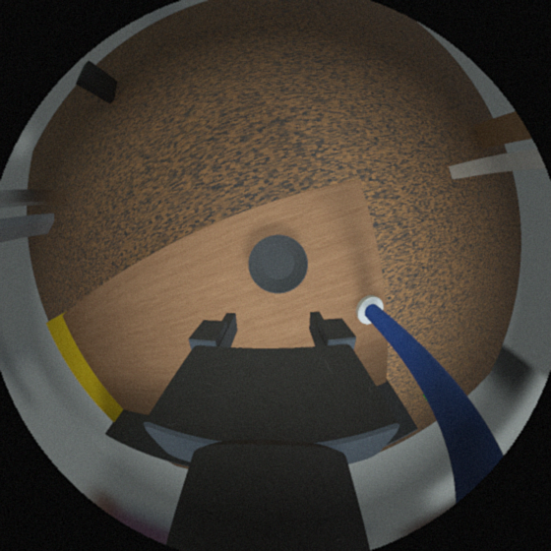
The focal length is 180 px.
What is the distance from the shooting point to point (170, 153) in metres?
0.904

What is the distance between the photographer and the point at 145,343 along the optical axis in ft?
1.792

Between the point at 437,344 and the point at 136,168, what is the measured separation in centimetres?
321.2

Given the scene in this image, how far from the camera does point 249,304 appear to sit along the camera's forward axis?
0.499 meters

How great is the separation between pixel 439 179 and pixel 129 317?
2.178 m

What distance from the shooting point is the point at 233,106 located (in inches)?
32.55

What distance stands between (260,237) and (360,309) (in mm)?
348

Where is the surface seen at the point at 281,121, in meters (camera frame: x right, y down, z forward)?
(0.041, -0.987, 0.865)

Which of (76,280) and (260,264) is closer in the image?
(260,264)

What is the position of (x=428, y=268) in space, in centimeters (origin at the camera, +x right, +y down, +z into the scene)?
(122.9, -5.9, 108.9)

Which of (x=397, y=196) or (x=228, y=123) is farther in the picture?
(x=397, y=196)

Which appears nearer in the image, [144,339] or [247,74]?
[144,339]

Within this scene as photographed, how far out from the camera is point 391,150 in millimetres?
885

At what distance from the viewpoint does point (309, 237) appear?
45.4 cm

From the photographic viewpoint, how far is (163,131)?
33.44 inches

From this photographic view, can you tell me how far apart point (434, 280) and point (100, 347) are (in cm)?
234.3

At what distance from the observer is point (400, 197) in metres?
0.971
